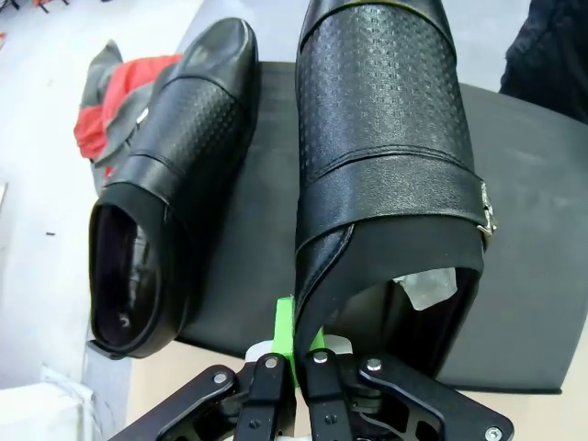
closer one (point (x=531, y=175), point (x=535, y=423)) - point (x=531, y=175)
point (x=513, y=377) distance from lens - 231 mm
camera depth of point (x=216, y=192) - 237 mm
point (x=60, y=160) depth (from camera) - 1549 mm
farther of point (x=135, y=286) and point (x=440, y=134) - point (x=135, y=286)
